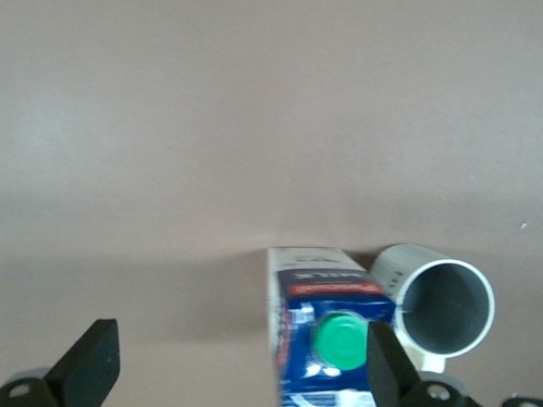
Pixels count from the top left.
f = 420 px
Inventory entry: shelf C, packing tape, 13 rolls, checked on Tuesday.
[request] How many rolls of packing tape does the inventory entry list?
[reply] 13 rolls
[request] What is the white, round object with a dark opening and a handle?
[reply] A mug
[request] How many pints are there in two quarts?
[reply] Four pints
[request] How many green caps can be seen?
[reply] There is one green cap.
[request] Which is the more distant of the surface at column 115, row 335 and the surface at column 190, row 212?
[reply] surface at column 190, row 212
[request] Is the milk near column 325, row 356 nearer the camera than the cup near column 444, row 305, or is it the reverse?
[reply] milk
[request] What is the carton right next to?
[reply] The carton is right next to a white mug.
